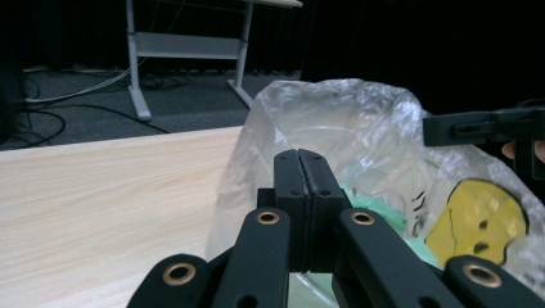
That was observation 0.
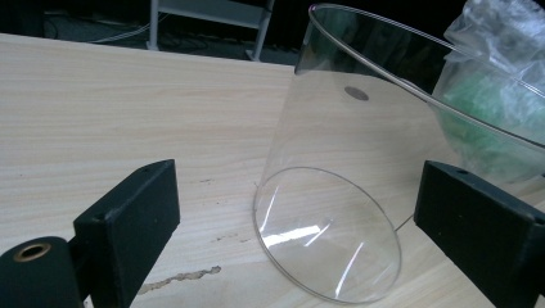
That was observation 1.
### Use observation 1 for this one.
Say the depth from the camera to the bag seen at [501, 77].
19.4 cm.

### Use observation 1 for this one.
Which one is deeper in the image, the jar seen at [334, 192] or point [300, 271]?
Point [300, 271].

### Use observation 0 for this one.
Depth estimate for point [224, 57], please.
201.4 cm.

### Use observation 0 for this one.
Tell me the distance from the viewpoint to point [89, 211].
30.2 cm.

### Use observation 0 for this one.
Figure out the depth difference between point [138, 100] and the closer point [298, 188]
163.8 cm.

